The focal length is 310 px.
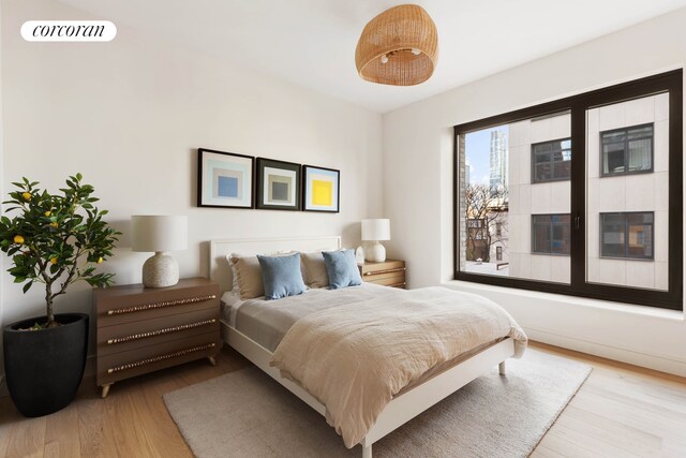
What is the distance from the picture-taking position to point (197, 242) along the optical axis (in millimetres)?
2957

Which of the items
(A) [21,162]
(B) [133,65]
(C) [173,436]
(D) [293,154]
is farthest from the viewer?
(D) [293,154]

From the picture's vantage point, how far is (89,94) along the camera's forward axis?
243 cm

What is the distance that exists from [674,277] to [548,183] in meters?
1.34

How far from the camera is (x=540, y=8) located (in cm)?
233

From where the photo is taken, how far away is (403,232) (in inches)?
173

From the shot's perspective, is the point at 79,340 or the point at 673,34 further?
the point at 673,34

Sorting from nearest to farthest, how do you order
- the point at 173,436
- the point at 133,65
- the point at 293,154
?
1. the point at 173,436
2. the point at 133,65
3. the point at 293,154

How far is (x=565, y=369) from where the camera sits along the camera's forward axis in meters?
2.52

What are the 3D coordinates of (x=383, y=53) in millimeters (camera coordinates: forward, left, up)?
(2014, -262, 1148)

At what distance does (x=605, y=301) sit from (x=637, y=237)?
0.67 m

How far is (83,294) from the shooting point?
2404 mm

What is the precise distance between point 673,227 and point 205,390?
391 cm

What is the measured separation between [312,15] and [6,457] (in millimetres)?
3309

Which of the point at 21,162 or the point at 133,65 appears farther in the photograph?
the point at 133,65

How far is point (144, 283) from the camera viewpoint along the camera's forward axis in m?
2.46

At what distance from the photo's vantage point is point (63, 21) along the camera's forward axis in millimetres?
2340

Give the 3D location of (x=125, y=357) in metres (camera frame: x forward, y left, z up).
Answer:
(2.17, 1.53, -0.91)

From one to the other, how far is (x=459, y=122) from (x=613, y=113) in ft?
4.76

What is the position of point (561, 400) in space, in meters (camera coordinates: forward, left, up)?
(2.07, -1.46, -1.15)

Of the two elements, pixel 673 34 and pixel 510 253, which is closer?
pixel 673 34

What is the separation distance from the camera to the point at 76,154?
2379mm

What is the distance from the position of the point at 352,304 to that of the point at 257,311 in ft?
2.42
